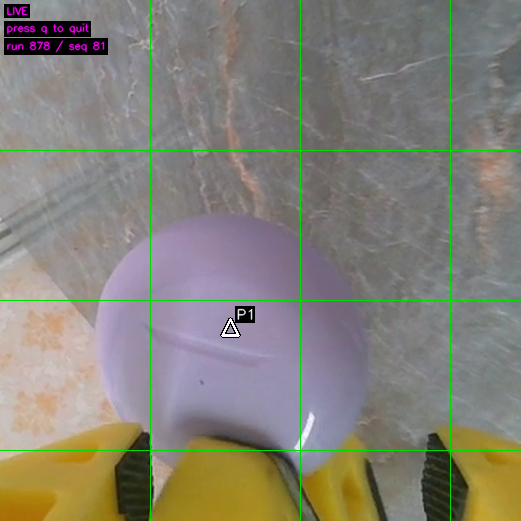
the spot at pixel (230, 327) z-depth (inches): 4
